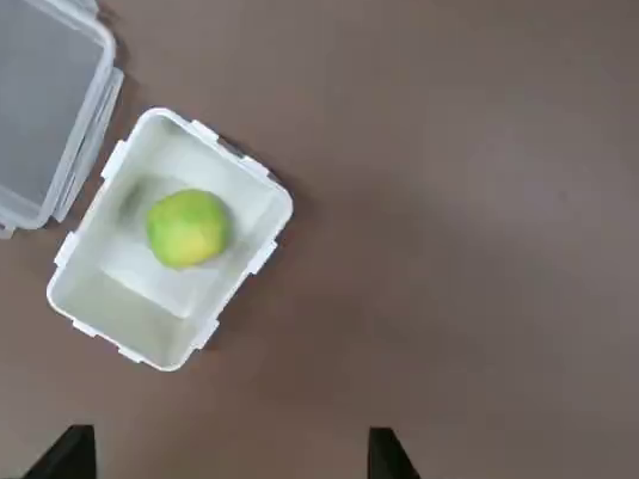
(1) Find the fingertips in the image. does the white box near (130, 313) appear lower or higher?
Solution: In the image, the white box near (130, 313) appears higher than the fingertips.
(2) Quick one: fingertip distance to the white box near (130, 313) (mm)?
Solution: Roughly 376 mm.
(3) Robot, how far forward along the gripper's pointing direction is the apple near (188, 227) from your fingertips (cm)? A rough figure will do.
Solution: The apple near (188, 227): 31 cm.
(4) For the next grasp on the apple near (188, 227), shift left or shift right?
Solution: From what I can see, left.
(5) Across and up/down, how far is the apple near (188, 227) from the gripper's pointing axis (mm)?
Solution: You'd move 66 mm left and 67 mm up.
